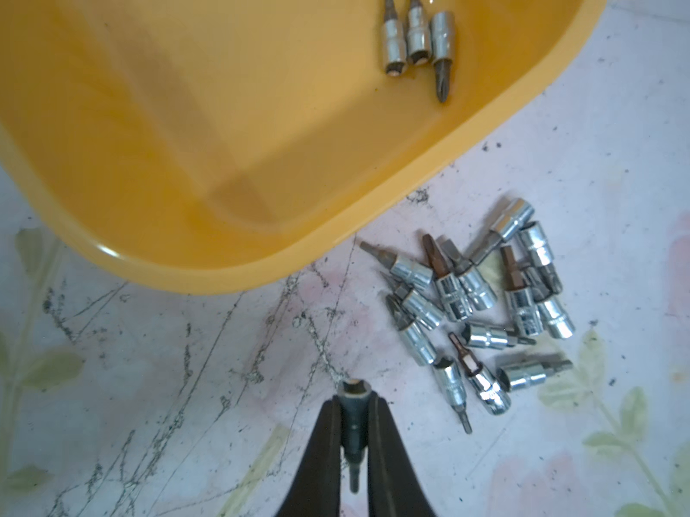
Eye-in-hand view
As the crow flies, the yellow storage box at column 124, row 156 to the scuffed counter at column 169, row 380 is 9.4 centimetres.
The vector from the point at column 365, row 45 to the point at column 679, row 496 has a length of 25.4 centimetres.
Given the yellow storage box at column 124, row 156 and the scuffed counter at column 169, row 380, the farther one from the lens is the scuffed counter.
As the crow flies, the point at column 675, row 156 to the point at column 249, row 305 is 21.5 centimetres.
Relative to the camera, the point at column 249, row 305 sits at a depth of 13.8 centimetres.
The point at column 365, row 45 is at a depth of 13.0 centimetres.
